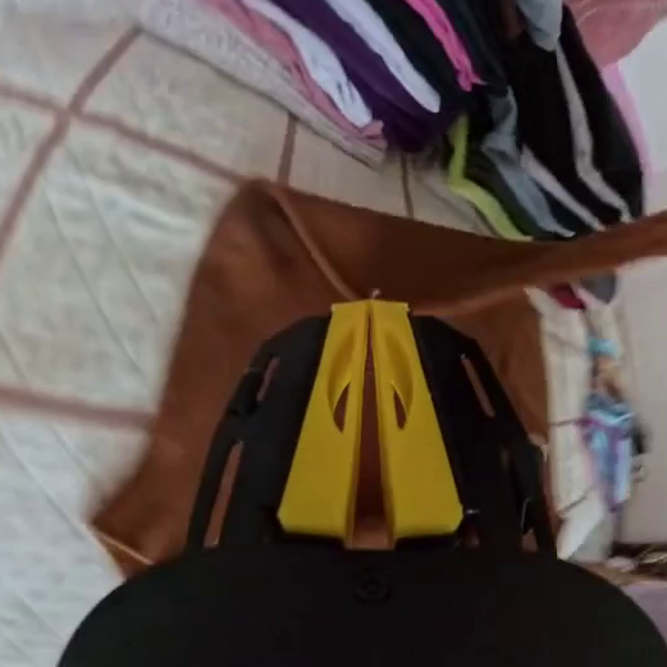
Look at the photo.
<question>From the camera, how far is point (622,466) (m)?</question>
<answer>1.049 metres</answer>
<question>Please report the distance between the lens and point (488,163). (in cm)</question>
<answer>46.1 centimetres</answer>
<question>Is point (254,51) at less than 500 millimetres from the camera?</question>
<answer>Yes</answer>
